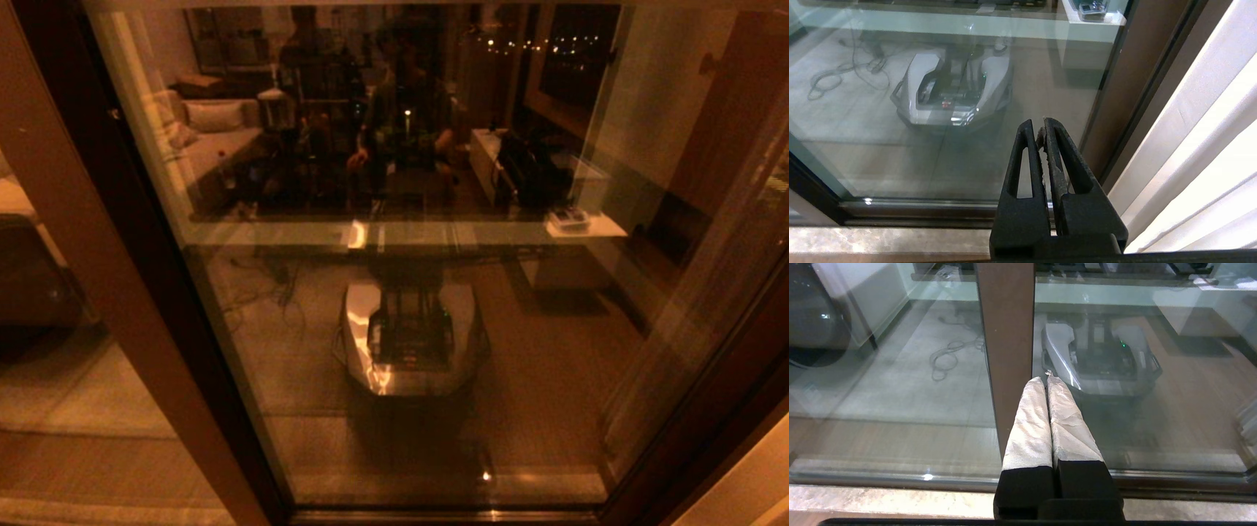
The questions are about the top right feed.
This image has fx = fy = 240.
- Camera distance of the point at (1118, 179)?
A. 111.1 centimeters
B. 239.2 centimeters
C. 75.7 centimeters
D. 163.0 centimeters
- C
